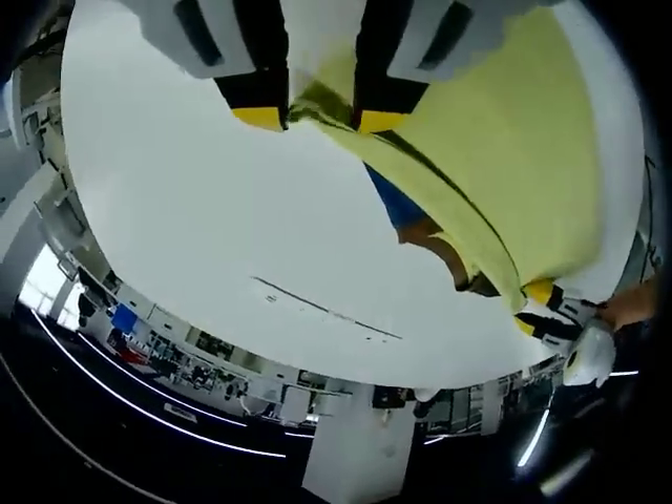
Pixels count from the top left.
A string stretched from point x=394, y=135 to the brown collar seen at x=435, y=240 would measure 10.4 cm.
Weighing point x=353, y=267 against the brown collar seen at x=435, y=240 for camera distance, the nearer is the brown collar seen at x=435, y=240.
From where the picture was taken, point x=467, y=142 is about 11.2 cm away.
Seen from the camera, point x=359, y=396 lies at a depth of 206.1 cm.
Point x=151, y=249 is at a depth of 31.0 cm.
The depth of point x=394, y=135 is 12.3 cm.
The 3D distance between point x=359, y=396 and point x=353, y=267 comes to 264.0 cm.
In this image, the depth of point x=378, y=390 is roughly 200.5 cm.
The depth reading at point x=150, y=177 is 18.8 cm.
